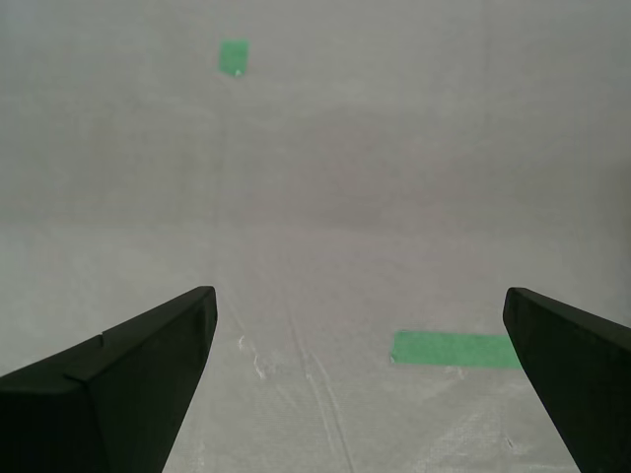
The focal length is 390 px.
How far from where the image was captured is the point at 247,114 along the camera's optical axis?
24.1 cm

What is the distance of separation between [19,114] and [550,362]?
12.11 inches

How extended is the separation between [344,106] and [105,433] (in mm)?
219

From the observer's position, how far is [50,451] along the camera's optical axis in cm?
5.1

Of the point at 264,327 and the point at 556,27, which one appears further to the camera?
the point at 556,27

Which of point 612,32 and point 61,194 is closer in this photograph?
point 61,194

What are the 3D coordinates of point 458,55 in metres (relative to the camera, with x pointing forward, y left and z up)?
(0.249, -0.088, 0.120)

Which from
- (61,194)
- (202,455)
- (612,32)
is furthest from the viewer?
(612,32)

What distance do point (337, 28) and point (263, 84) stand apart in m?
0.062

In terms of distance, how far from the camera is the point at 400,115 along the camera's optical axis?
24.1cm

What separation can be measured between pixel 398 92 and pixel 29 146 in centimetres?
23.3

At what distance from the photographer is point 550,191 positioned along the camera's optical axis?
23.4cm

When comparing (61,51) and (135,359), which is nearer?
(135,359)

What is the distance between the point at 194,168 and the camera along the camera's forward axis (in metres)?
0.235

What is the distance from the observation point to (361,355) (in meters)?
0.216

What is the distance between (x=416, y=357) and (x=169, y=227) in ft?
0.530

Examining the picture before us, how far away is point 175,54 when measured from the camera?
248 mm

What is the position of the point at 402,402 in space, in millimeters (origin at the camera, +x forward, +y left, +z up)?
(211, -43, -89)

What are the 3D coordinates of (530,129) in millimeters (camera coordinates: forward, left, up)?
(241, -130, 70)

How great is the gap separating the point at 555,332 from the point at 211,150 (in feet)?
0.682

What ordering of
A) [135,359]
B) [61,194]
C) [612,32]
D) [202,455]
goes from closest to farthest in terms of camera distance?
[135,359], [202,455], [61,194], [612,32]

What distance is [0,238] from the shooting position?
22.7cm

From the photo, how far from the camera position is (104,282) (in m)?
0.222
